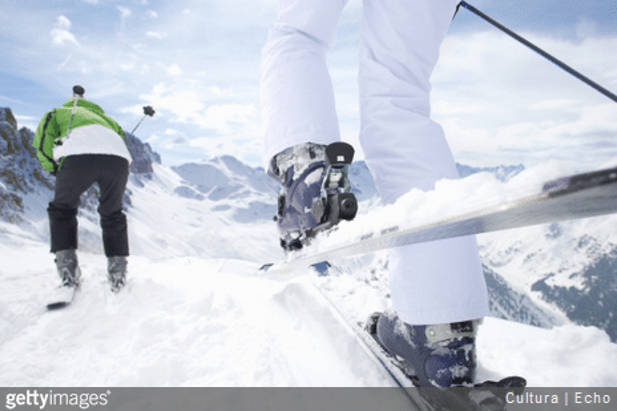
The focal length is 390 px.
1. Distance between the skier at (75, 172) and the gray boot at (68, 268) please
0.66 m.
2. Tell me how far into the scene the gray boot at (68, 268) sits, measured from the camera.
2.68 m.
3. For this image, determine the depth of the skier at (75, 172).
2.69 m.
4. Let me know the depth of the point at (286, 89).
1.47 m.
